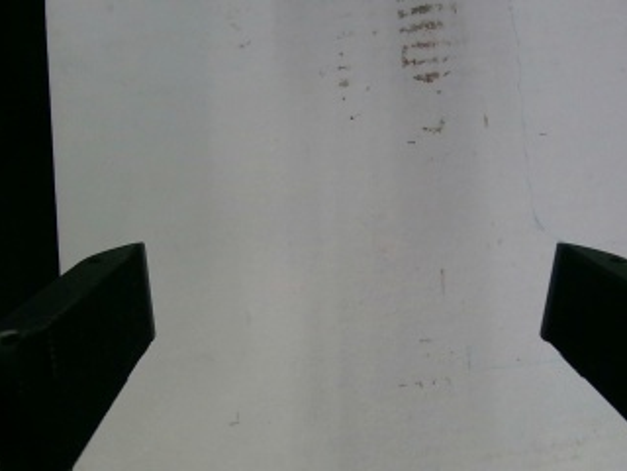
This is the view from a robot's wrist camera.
From this vantage point, how far off is the spot at pixel 308,307?
=> Approximately 11 in
What depth does the camera see the spot at pixel 543,261 at?
=> Approximately 11 in
Which is the closer of the two, the spot at pixel 55,444 or the spot at pixel 420,205?
=> The spot at pixel 55,444
I need to know: is the spot at pixel 604,413 over 6 in from the camera?
=> Yes
Work out how far the spot at pixel 71,332 is from the camera's viewpoint.
=> Approximately 3 in
Please report the distance between the lens and the spot at pixel 230,436.
=> Approximately 10 in
